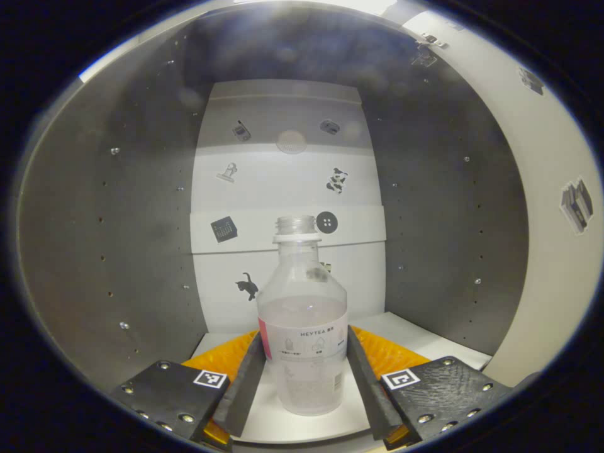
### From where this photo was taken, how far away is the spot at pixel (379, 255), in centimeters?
Around 37.8 cm.

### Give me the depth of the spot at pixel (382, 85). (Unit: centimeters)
The spot at pixel (382, 85) sits about 30.1 cm away.

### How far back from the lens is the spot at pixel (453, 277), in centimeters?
21.0 cm, roughly.

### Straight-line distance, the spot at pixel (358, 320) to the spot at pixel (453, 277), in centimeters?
~21.2 cm

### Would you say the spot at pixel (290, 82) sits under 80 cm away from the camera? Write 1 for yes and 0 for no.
1

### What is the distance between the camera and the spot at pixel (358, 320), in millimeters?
It's 345 mm away.

